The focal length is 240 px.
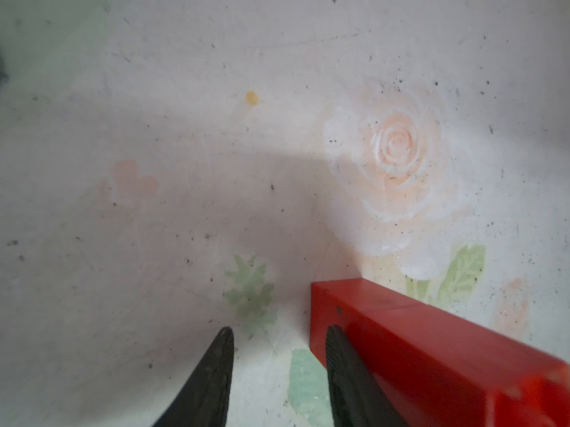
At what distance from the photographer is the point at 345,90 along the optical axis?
4.97 inches

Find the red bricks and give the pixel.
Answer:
(429, 344)

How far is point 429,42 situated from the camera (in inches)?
5.80

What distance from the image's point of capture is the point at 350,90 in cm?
12.7

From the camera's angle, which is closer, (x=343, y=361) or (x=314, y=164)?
(x=343, y=361)

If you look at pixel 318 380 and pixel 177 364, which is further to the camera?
pixel 318 380

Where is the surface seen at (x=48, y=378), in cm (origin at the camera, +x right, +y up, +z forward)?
(-8.3, -5.4, 8.5)

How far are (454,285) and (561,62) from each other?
210 millimetres

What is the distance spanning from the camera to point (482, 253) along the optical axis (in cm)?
16.8

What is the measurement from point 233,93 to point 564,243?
287mm

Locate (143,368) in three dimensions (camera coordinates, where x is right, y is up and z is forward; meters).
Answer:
(-0.056, -0.057, 0.096)

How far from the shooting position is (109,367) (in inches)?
3.60

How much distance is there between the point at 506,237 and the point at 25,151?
27.1 centimetres

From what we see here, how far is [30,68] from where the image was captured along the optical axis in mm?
81

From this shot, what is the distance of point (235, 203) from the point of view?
0.107 metres

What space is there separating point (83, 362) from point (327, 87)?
15.2cm

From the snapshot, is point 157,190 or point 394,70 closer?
point 157,190

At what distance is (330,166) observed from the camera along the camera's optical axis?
12.4 cm
